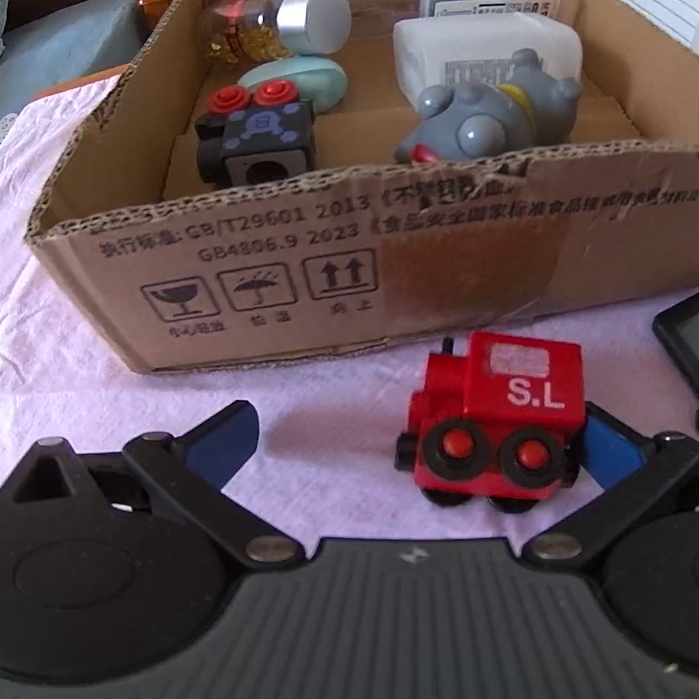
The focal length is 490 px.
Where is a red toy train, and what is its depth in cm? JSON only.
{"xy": [496, 418], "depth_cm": 11.6}
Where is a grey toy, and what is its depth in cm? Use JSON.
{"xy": [468, 119], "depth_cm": 16.9}
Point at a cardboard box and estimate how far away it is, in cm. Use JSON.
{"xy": [359, 254], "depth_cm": 12.9}
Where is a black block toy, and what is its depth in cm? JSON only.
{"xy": [258, 137], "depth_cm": 17.6}
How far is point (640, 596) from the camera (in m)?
0.05
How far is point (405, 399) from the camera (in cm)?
16.2
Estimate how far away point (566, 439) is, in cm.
12.1
